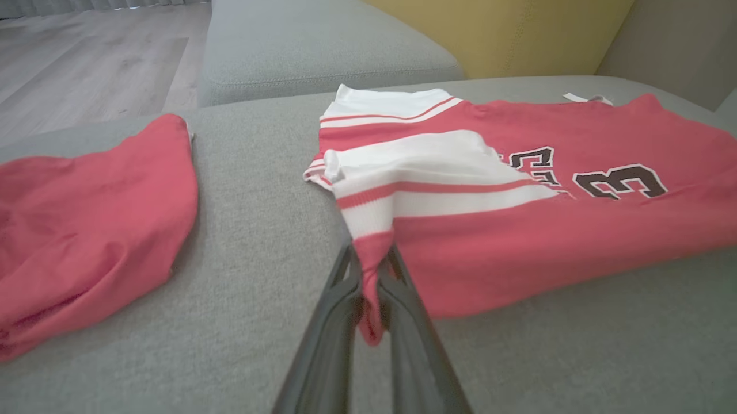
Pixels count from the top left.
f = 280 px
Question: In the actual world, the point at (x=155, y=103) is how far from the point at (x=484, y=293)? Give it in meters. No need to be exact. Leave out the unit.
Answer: 1.45

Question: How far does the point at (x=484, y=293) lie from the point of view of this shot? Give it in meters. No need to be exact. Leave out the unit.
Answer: 0.14

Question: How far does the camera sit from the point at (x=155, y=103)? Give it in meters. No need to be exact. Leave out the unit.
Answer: 1.12

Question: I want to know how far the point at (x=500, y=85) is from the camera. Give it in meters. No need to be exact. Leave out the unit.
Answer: 0.41

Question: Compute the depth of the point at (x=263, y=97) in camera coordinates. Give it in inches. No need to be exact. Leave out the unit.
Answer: 19

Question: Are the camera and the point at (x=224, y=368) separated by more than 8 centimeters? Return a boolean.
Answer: True

